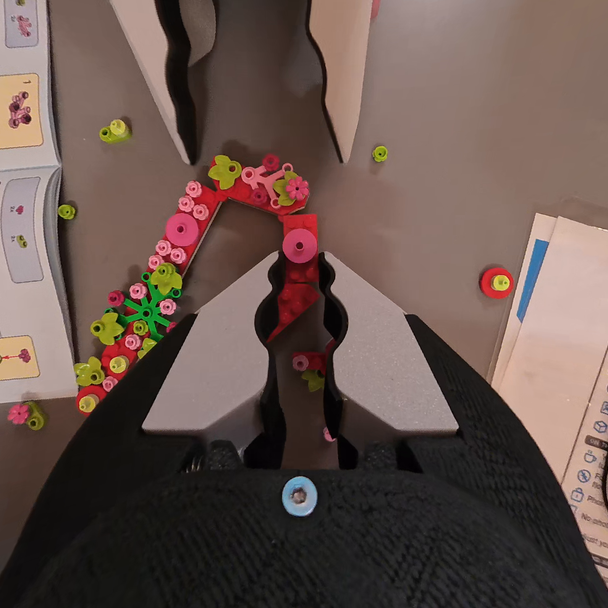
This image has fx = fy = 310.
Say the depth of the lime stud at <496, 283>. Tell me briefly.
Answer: Depth: 6.2 inches.
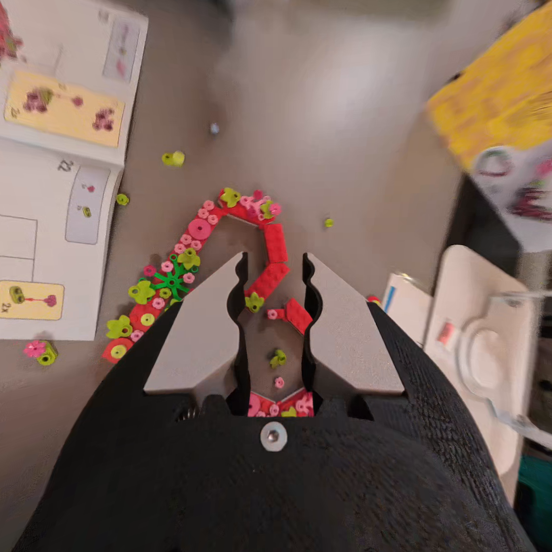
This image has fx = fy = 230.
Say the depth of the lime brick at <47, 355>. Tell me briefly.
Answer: Depth: 5.6 inches.
